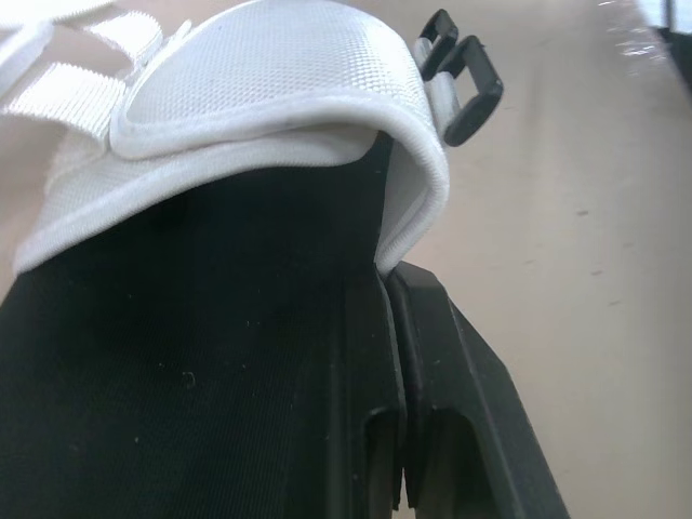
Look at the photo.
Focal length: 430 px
- Are the camera and pixel (557,177) less than 41 centimeters apart? Reply YES or NO.
- YES.
- What distance is there between pixel (594,369) and pixel (414,152)? No need to be exact. Answer in a sentence.
- The distance is about 10 centimeters.
- Depth to pixel (270,49), please. No need to be exact. Tell me briefly.
- 9 centimeters or so.
- From the camera's point of view, is pixel (270,83) more than 10 centimeters away? Reply YES or NO.
- NO.
- Which is nearer in depth, pixel (594,369) or pixel (240,131)? Answer in a sentence.
- Pixel (240,131) is the nearer one.
